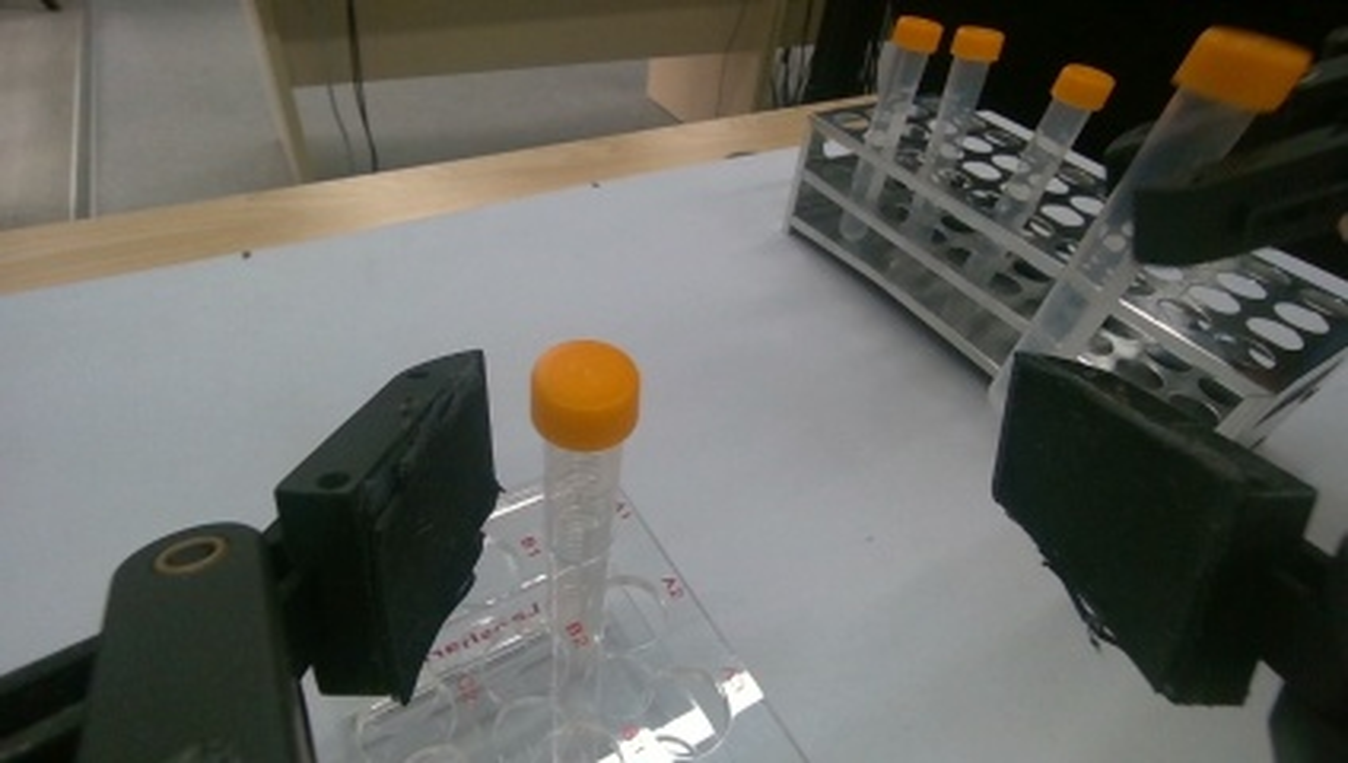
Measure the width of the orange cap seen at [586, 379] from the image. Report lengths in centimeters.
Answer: 1.9 cm
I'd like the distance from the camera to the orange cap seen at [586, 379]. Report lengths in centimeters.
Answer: 12.9 cm
